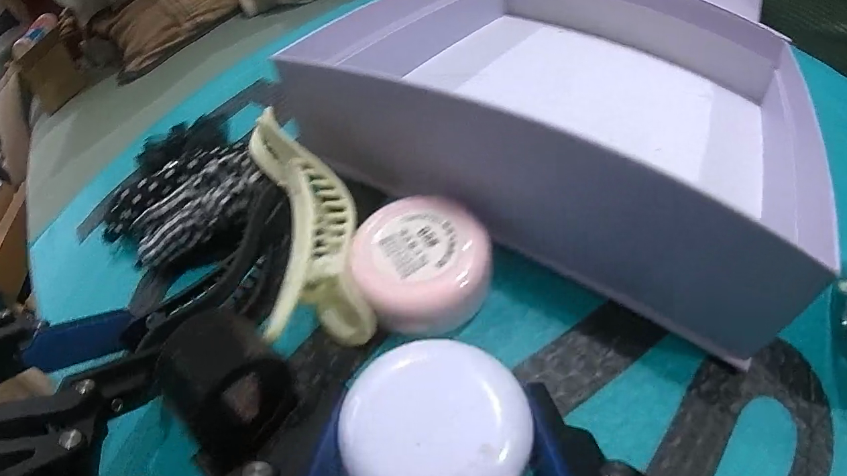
**Question:** If this photo were printed on thin paper and viewed from the back against a light, which side would the lavender box located at (626, 131) be on, left or right?
**Answer:** left

**Question:** Between the lavender box located at (626, 131) and the image centre, which has the smaller pixel x-coordinate, the centre or the object?
**Answer:** the centre

